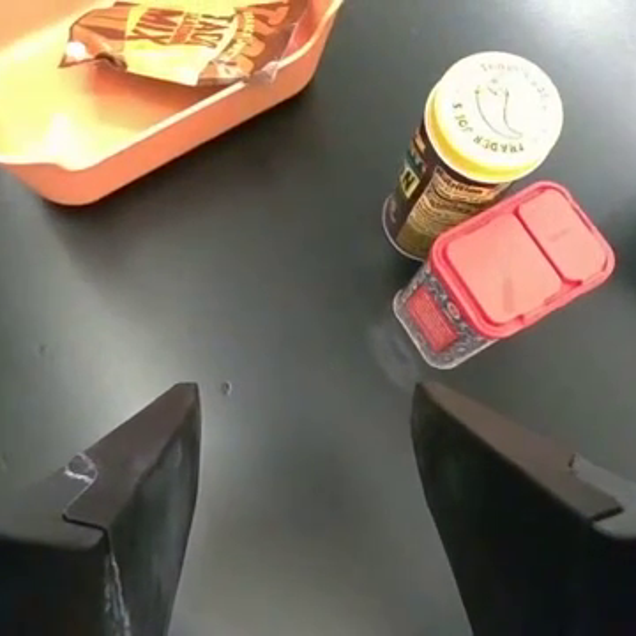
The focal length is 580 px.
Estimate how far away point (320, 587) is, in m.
0.270
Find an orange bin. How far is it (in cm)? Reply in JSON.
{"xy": [85, 124], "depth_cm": 33.0}
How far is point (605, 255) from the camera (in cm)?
22.5
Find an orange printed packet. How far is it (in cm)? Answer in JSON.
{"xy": [195, 43], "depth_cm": 30.1}
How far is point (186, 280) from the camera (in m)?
0.310
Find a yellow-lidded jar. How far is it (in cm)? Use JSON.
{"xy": [490, 129], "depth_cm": 21.0}
